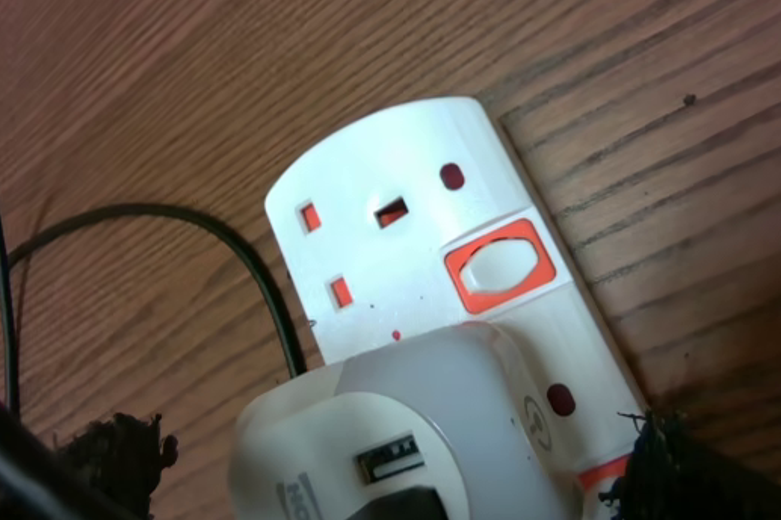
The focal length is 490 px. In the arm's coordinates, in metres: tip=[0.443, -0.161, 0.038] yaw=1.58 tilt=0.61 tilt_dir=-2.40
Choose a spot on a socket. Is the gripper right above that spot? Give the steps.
Socket: at (358, 168)
Going straight down, the gripper lands at: (398, 443)
Gap right in the image ≈ -0.021 m
Gap up in the image ≈ 0.059 m
Image right, in the arm's axes = (cos(yaw), sin(yaw)) = (cos(1.58), sin(1.58)) = (-0.009, 1.000)
Image up, in the arm's axes = (-sin(yaw), cos(yaw)) = (-1.000, -0.009)
Move = gap right · image right + gap up · image up = -0.021 · (-0.009, 1.000) + 0.059 · (-1.000, -0.009) = (-0.059, -0.022) m
Goal = tip + move = (0.443, -0.161) + (-0.059, -0.022) = (0.384, -0.183) m
Distance to move = √((-0.059)² + (-0.022)²) = 0.063 m
Lined up (within 0.02 m)? 0.063 ≥ 0.02, so no
